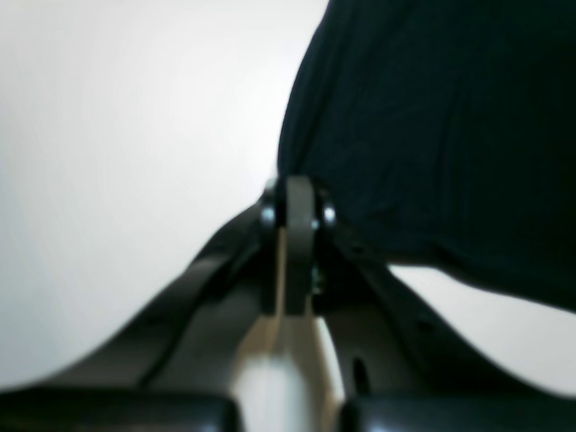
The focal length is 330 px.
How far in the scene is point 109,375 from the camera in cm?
4.8

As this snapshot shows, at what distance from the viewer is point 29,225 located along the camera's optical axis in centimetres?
14.2

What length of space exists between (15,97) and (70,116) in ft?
0.11

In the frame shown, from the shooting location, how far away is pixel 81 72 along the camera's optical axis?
0.536 ft

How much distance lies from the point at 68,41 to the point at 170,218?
0.12 metres

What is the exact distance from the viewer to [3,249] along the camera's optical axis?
140 mm

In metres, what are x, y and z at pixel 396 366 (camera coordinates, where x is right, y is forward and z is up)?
(0.020, 0.060, -0.028)

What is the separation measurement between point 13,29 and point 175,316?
0.686ft

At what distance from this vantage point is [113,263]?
5.35 inches

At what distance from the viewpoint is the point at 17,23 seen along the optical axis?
177 millimetres

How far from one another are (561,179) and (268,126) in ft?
0.47

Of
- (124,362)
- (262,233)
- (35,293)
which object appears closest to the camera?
(124,362)

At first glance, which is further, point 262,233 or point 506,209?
point 506,209

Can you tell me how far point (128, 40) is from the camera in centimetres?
16.8

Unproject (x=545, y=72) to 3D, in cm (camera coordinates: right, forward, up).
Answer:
(13.1, 16.4, 7.3)

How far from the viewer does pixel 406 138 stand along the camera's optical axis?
6.08 inches

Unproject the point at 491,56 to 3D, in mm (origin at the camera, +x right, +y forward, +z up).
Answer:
(105, 167, 82)

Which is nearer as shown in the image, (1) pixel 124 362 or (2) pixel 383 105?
(1) pixel 124 362

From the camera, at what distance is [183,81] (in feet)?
0.52

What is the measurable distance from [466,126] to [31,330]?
8.37 inches

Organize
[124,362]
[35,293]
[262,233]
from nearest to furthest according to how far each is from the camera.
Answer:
[124,362] → [262,233] → [35,293]

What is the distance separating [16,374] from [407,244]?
0.554ft

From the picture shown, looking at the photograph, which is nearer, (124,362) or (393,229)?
(124,362)
